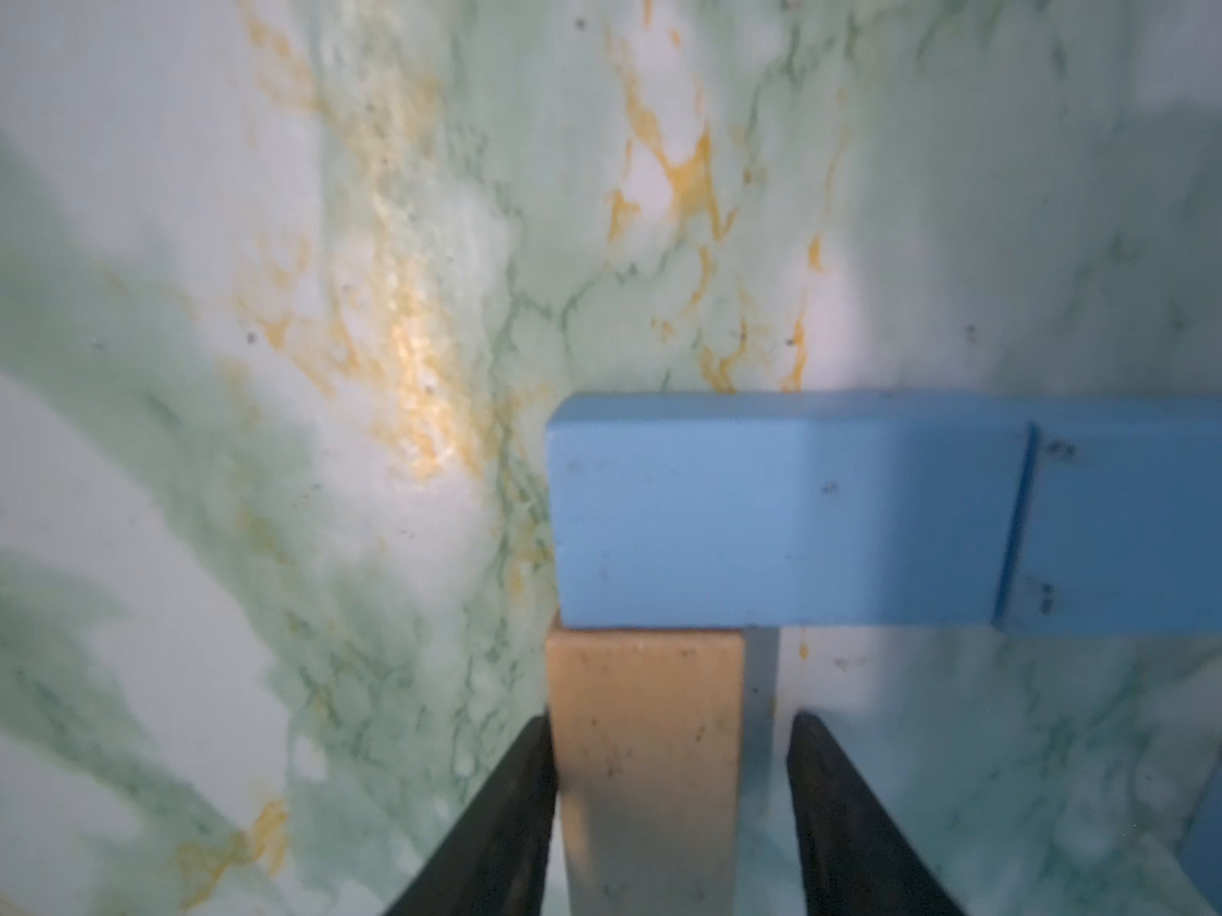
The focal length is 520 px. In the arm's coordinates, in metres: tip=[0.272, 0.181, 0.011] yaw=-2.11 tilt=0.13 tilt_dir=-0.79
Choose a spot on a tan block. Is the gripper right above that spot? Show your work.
Tan block: pixel (644, 690)
Where the gripper would land: (663, 746)
Gap right in the image ≈ -0.004 m
Gap up in the image ≈ 0.023 m
Image right, in the arm's axes = (cos(yaw), sin(yaw)) = (cos(-2.11), sin(-2.11)) = (-0.513, -0.858)
Image up, in the arm's axes = (-sin(yaw), cos(yaw)) = (0.858, -0.513)
Move = gap right * image right + gap up * image up = -0.004 * (-0.513, -0.858) + 0.023 * (0.858, -0.513) = (0.022, -0.008) m
Goal = tip + move = (0.272, 0.181) + (0.022, -0.008) = (0.294, 0.173) m
Length of the move = sqrt(0.022^2 + (-0.008)^2) = 0.023 m
Lined up (within 0.02 m)? 0.023 >= 0.02, so no
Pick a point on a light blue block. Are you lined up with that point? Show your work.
Light blue block: pixel (736, 508)
Where the gripper would land: (663, 746)
Gap right in the image ≈ 0.008 m
Gap up in the image ≈ 0.050 m
Image right, in the arm's axes = (cos(yaw), sin(yaw)) = (cos(-2.11), sin(-2.11)) = (-0.513, -0.858)
Image up, in the arm's axes = (-sin(yaw), cos(yaw)) = (0.858, -0.513)
Move = gap right * image right + gap up * image up = 0.008 * (-0.513, -0.858) + 0.050 * (0.858, -0.513) = (0.039, -0.033) m
Goal = tip + move = (0.272, 0.181) + (0.039, -0.033) = (0.311, 0.148) m
Length of the move = sqrt(0.039^2 + (-0.033)^2) = 0.051 m
Lined up (within 0.02 m)? 0.051 >= 0.02, so no
